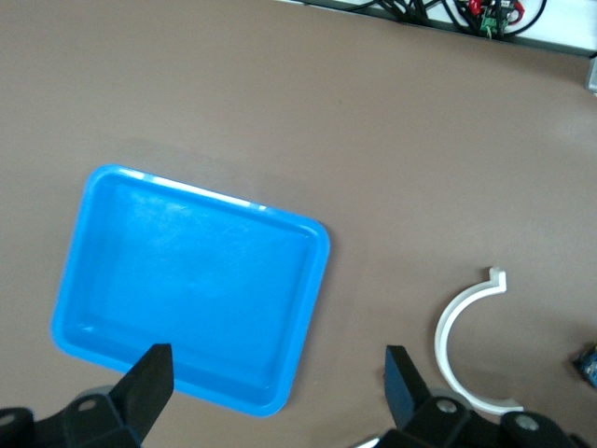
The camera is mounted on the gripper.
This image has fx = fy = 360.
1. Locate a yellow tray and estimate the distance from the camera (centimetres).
There isn't a yellow tray in this view.
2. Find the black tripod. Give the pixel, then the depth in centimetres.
I can't spot any black tripod.
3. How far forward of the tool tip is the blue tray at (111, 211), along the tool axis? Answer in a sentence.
That'd be 34.4 centimeters.
